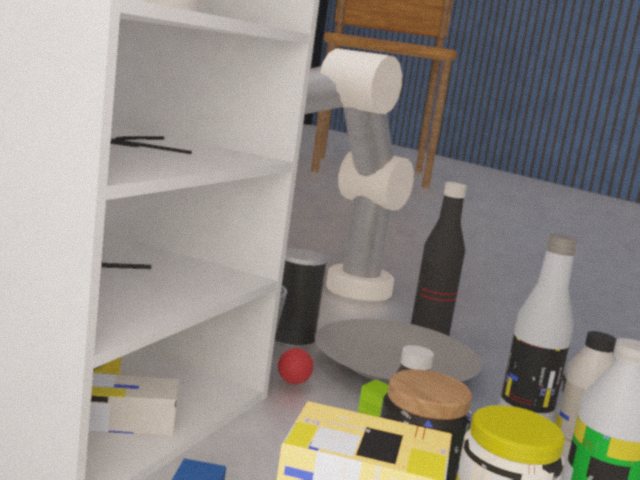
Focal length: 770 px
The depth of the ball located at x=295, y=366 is 901 mm.
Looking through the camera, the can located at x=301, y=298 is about 1018 mm away.
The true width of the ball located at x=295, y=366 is 41 mm.
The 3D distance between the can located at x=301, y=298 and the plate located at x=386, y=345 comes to 152 mm.
